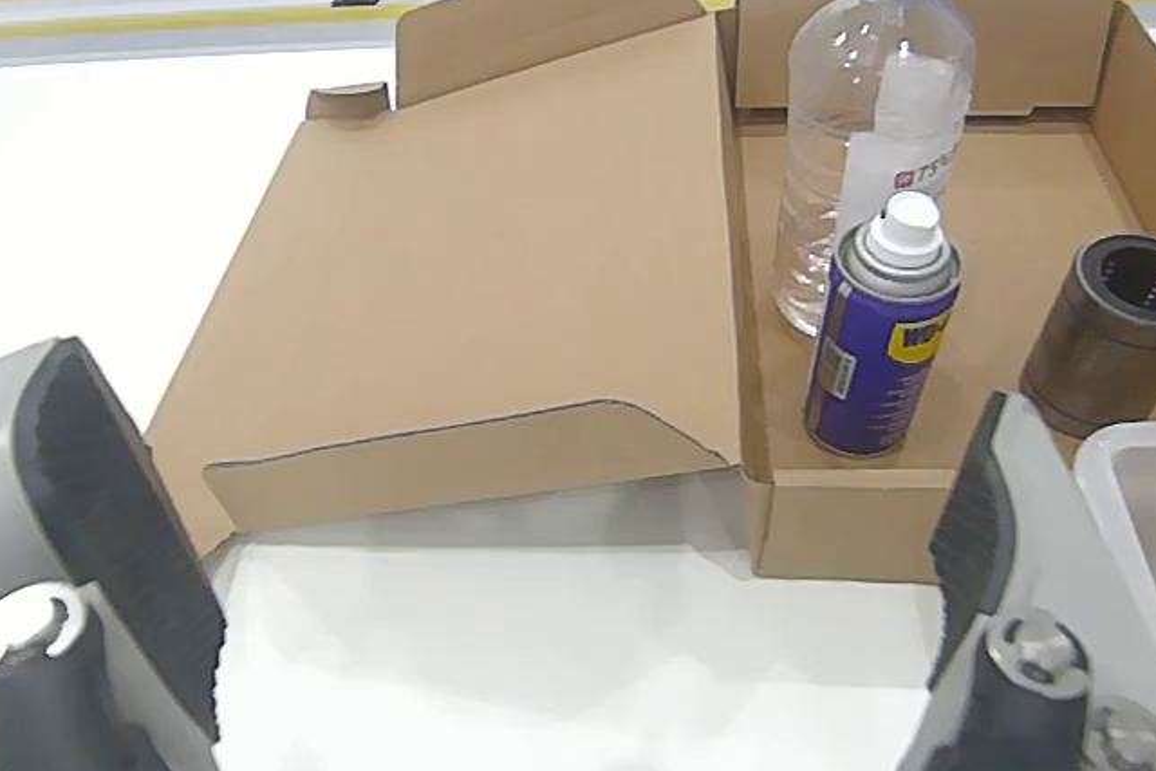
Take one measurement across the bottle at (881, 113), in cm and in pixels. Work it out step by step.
Physical size ≈ 6.2 cm
Endpoints: (789, 107), (964, 120)
Size in pixels = √((964 - 789)² + (120 - 107)²) = 175 px
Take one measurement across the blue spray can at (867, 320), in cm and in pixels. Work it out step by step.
Physical size ≈ 4.1 cm
Endpoints: (823, 311), (942, 335)
Size in pixels = √((942 - 823)² + (335 - 311)²) = 121 px
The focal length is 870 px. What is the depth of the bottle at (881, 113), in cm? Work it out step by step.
Distance from the camera = focal length × physical size / size in pixels = 870 × 6.2 / 175 = 30.8 cm
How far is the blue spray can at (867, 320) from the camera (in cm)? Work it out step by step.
Distance from the camera = focal length × physical size / size in pixels = 870 × 4.1 / 121 = 29.5 cm
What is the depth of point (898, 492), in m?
0.275
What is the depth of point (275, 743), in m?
0.305
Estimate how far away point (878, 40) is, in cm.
29.8
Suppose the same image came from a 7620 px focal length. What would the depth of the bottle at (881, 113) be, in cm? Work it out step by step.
Distance from the camera = focal length × physical size / size in pixels = 7620 × 6.2 / 175 = 270.0 cm
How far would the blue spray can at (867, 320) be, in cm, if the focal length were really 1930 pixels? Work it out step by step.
Distance from the camera = focal length × physical size / size in pixels = 1930 × 4.1 / 121 = 65.4 cm
